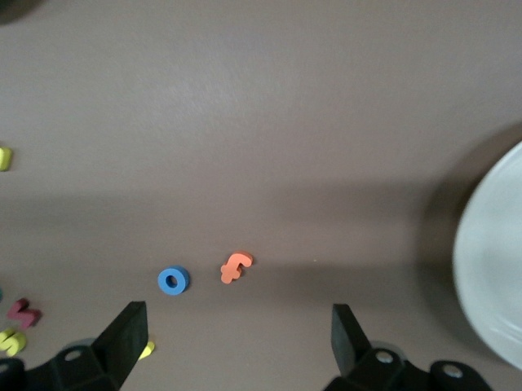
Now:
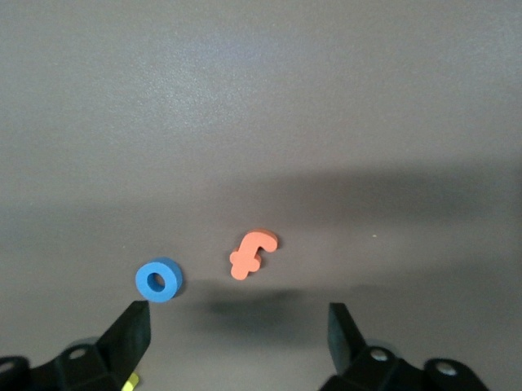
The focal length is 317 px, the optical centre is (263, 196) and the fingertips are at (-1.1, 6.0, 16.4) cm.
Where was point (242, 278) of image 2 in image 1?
[228, 282]
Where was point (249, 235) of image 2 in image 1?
[234, 255]
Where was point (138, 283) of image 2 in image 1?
[159, 282]
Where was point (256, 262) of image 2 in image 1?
[237, 273]
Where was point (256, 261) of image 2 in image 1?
[237, 272]
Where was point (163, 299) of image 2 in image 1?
[175, 293]
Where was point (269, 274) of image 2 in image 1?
[246, 281]
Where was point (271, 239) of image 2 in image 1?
[247, 258]
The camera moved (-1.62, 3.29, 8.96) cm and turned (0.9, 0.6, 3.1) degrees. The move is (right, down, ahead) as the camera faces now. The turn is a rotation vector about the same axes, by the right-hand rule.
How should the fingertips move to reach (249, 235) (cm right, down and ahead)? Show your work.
In image 1: (234, 255)
Lens distortion: small
Without the rotation = (234, 255) rotated by (-0.9, -0.6, -3.1) degrees = (234, 262)
Disparity in y = 262 - 235 = 27 px
Pixels from centre = 262 - 196 = 66 px
Depth = (focal length * move down - pixels from centre * move ahead) / disparity = (317 * 3.29 - 66 * 8.96) / 27 = (1042.93 - 591.36) / 27 = 451.57 / 27 = 16.7 cm
Right of the camera = (x - centre x) * depth / focal length = (249 - 263) * 16.7 / 317 = -0.7 cm
Down from the camera = (y - centre y) * depth / focal length = (235 - 196) * 16.7 / 317 = 2.1 cm
From the fingertips = (right, down, depth) - fingertips = (-0.7, 2.1, 16.7) - (-1.1, 6.0, 16.4) = (0.4, -3.9, 0.3) cm
Between the fingers? no
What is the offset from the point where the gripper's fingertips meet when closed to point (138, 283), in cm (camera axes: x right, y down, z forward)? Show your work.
In image 1: (159, 282)
Lens distortion: small
Without the rotation = (159, 282) rotated by (-0.9, -0.6, -3.1) degrees = (160, 293)
Disparity in x = 160 - 138 = 22 px
Pixels from centre = 160 - 263 = -103 px
Depth = (focal length * move right - pixels from centre * move ahead) / disparity = (317 * (-1.62) - (-103) * 8.96) / 22 = (-513.54 - (-922.88)) / 22 = 409.34 / 22 = 18.6 cm
Right of the camera = (x - centre x) * depth / focal length = (138 - 263) * 18.6 / 317 = -7.3 cm
Down from the camera = (y - centre y) * depth / focal length = (283 - 196) * 18.6 / 317 = 5.1 cm
From the fingertips = (right, down, depth) - fingertips = (-7.3, 5.1, 18.6) - (-1.1, 6.0, 16.4) = (-6.2, -0.9, 2.2) cm
Between the fingers? no
